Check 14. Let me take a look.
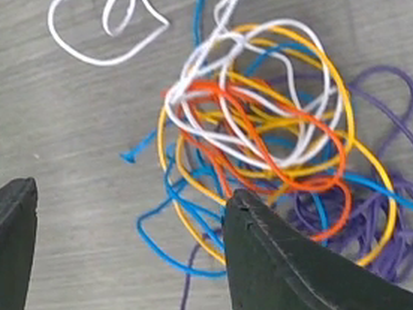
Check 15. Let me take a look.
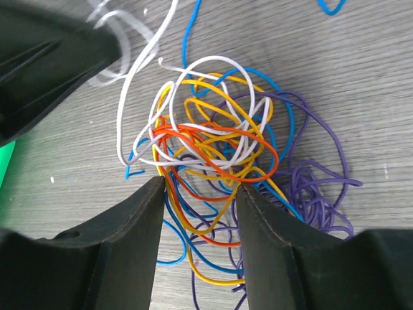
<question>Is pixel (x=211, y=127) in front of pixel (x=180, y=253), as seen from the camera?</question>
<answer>yes</answer>
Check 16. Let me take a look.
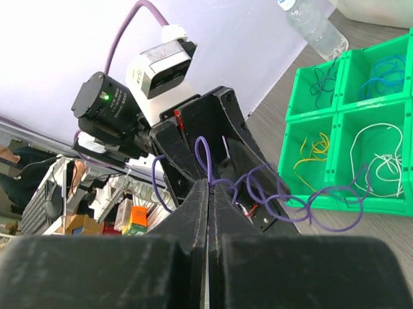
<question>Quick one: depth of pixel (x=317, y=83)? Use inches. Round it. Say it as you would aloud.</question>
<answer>twenty-six inches</answer>
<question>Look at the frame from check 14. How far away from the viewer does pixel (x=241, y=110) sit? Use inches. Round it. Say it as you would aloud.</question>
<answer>nine inches</answer>
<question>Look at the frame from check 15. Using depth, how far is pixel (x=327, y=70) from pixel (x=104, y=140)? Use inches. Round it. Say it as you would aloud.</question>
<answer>six inches</answer>
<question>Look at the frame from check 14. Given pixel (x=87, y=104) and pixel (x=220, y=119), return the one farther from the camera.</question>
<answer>pixel (x=87, y=104)</answer>
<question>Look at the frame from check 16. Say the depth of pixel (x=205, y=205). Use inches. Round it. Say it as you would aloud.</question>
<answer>four inches</answer>
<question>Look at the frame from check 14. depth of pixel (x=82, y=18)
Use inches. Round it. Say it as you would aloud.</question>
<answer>eleven inches</answer>
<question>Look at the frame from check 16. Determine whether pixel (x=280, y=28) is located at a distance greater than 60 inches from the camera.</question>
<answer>no</answer>
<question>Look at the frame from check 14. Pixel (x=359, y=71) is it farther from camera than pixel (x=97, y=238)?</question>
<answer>no</answer>
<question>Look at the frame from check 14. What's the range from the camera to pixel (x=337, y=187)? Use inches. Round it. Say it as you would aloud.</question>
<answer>ten inches</answer>
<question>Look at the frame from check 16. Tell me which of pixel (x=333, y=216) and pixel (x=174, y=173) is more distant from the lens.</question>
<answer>pixel (x=333, y=216)</answer>
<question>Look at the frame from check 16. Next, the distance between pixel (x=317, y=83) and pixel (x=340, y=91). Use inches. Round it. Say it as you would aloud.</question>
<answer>five inches</answer>
